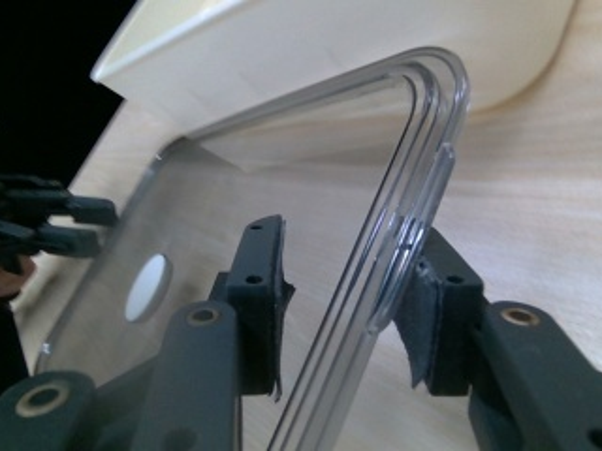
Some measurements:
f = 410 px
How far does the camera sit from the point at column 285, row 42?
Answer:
0.149 m
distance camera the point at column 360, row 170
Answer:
0.176 m
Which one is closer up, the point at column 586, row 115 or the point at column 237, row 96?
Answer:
The point at column 586, row 115
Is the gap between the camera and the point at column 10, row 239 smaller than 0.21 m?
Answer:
Nope
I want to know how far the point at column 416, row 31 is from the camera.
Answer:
0.116 m
